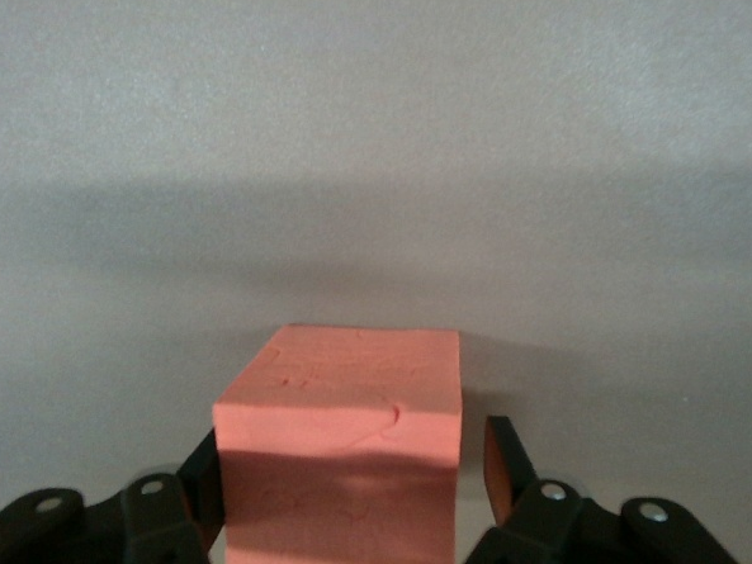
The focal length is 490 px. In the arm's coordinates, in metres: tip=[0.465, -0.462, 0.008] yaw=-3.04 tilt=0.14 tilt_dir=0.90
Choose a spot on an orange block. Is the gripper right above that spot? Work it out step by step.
Orange block: pixel (344, 450)
Spot straight below the gripper: (367, 450)
Offset right in the picture ≈ 0.000 m
Offset up in the picture ≈ 0.023 m
Picture right, in the arm's axes = (cos(yaw), sin(yaw)) = (cos(-3.04), sin(-3.04)) = (-0.995, -0.101)
Picture up, in the arm's axes = (-sin(yaw), cos(yaw)) = (0.101, -0.995)
Move = offset right · picture right + offset up · picture up = 0.000 · (-0.995, -0.101) + 0.023 · (0.101, -0.995) = (0.002, -0.023) m
Goal = tip + move = (0.465, -0.462) + (0.002, -0.023) = (0.467, -0.485) m
Distance to move = √(0.002² + (-0.023)²) = 0.023 m
Lined up (within 0.02 m)? 0.023 ≥ 0.02, so no
